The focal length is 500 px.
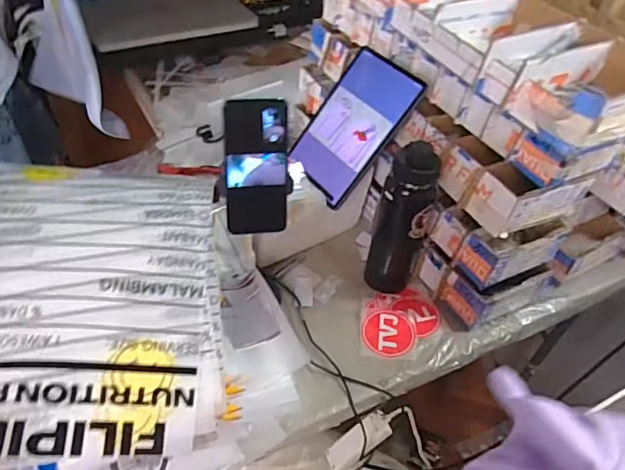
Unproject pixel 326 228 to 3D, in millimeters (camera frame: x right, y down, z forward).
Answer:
(25, -12, 935)

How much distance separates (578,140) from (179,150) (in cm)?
85.1

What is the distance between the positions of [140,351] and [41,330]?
0.324 feet

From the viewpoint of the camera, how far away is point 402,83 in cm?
84.3

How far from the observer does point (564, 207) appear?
0.791 metres

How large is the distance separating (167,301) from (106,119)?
1.140 metres

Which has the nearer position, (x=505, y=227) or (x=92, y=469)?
(x=92, y=469)

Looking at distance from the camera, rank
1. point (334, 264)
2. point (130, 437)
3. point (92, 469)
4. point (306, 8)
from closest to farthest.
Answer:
point (130, 437) → point (92, 469) → point (334, 264) → point (306, 8)

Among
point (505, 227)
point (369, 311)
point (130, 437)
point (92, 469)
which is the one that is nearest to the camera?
point (130, 437)

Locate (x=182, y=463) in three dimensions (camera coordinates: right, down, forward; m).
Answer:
(-0.165, 0.290, 0.624)

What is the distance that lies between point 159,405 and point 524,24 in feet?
2.552

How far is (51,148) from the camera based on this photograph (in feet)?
5.368

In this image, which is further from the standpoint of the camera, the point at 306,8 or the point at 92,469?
the point at 306,8

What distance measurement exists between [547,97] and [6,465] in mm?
713

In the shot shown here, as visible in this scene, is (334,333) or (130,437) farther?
(334,333)

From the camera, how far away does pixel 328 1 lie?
104.8 cm

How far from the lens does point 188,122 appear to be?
4.296ft

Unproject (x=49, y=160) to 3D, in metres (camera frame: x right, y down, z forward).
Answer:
(-0.862, -0.245, 1.624)

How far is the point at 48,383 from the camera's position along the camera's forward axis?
1.539 ft

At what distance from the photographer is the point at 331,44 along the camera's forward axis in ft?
3.447

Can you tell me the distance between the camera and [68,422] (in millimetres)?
463

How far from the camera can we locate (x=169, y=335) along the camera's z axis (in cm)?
52.9

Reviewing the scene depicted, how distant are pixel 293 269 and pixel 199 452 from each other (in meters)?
0.374
